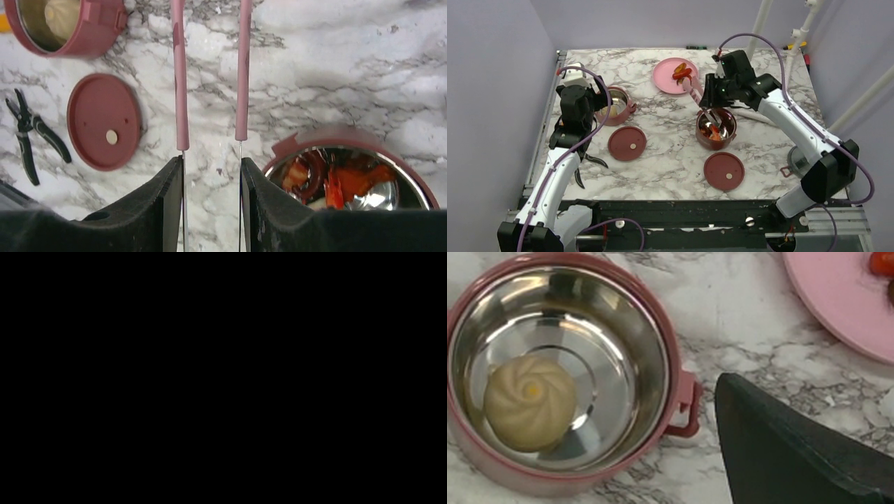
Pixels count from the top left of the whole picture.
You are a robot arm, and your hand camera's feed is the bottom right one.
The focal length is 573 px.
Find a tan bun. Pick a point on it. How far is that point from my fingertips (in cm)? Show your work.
Where the fingertips would meet: at (561, 386), depth ~ 14.9 cm
Tan bun: at (532, 402), depth ~ 34.8 cm
Forward = object depth - fingertip depth = 34.8 - 14.9 = 19.9 cm
Right of the fingertips ~ -2.7 cm
Down from the fingertips ~ 3.5 cm
Straight-line distance = sqrt(forward**2 + right**2 + down**2) = sqrt(19.9**2 + (-2.7)**2 + 3.5**2) = 20.4 cm
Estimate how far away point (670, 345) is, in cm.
35.5
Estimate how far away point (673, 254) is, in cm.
46.3
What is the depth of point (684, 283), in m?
0.453
